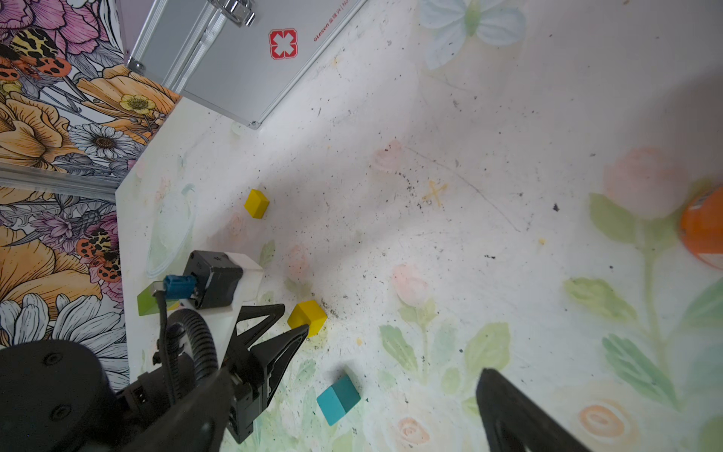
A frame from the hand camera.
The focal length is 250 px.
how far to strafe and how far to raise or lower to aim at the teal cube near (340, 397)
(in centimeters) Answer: 1.3 left, then 17.4 down
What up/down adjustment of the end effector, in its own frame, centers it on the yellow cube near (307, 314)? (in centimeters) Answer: 11.9 down
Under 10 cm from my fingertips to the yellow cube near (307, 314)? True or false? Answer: false
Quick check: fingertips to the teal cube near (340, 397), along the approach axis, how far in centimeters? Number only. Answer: 10.8
